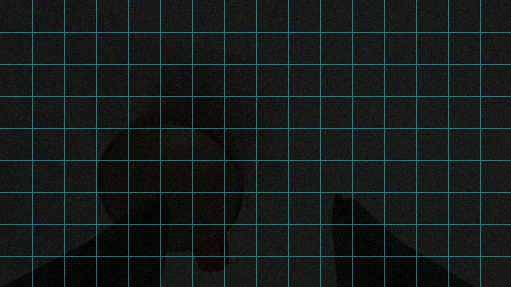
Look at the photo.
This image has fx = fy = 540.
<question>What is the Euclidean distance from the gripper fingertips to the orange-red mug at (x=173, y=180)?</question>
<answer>About 13.6 centimetres</answer>
